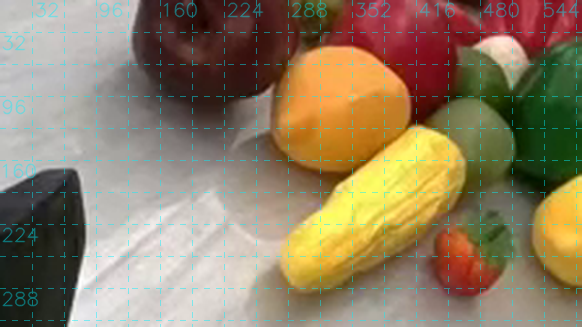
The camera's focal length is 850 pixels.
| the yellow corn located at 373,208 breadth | 1.4 inches |
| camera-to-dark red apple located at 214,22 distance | 13.2 inches |
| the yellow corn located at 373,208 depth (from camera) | 12.7 inches |
